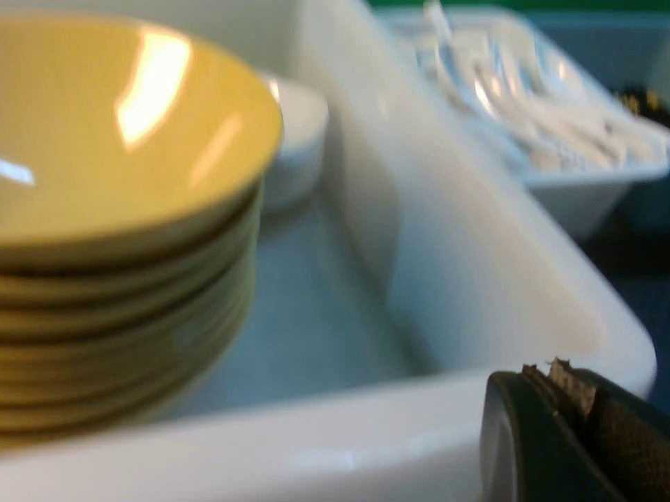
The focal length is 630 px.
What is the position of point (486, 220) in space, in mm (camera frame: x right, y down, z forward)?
(82, -16, 348)

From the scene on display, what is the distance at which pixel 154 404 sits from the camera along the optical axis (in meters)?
0.272

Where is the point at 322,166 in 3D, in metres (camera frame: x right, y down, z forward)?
(-0.012, -0.076, 0.570)

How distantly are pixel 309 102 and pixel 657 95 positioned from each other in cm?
47.7

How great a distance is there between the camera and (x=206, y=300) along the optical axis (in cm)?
27.7

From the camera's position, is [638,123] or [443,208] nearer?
[443,208]

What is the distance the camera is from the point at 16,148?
0.347 metres

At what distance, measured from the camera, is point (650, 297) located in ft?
1.668

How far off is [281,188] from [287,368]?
0.156 metres

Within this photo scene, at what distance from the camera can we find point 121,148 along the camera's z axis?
362 millimetres

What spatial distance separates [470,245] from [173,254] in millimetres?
180

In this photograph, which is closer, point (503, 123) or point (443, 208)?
point (443, 208)

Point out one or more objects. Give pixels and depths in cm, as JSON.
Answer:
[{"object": "plates", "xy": [49, 210], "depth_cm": 34.2}]

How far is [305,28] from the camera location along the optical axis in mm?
595

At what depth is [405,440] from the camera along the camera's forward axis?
0.696 ft

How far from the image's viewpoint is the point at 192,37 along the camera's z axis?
59.7 centimetres

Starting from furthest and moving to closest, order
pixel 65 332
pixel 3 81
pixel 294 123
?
pixel 294 123 → pixel 3 81 → pixel 65 332

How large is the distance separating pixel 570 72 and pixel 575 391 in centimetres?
55.2
